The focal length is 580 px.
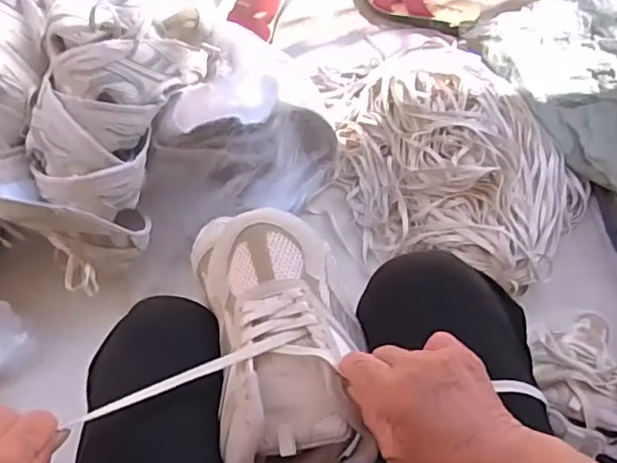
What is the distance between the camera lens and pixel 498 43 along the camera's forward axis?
40.72 inches

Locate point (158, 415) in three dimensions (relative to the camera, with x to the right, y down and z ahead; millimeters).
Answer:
(-108, 132, 414)

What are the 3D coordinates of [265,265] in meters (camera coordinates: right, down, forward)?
(-0.032, 0.026, 0.435)

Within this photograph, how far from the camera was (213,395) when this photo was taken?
1.367 feet

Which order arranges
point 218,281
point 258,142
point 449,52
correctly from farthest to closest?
point 449,52
point 258,142
point 218,281

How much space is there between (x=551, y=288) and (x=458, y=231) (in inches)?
8.87

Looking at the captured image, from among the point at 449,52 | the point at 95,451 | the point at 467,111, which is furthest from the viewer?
the point at 449,52

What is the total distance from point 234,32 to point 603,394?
2.341 ft

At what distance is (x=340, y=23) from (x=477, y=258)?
0.578 meters

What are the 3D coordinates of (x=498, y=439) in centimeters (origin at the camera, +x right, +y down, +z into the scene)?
(9.9, 10.8, 30.0)

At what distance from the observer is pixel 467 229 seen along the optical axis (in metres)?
0.807

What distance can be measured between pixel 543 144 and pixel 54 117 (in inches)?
27.57

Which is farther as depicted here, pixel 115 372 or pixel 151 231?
pixel 151 231

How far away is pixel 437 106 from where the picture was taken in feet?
2.956

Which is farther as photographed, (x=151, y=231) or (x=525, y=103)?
(x=525, y=103)

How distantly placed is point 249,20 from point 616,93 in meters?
0.665

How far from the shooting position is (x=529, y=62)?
1056 millimetres

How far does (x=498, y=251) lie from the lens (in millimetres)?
773

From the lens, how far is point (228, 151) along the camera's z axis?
760 millimetres

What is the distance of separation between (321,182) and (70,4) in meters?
0.438

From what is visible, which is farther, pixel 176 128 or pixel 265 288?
pixel 176 128

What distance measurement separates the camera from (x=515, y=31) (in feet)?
3.547

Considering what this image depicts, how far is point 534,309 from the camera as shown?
905mm
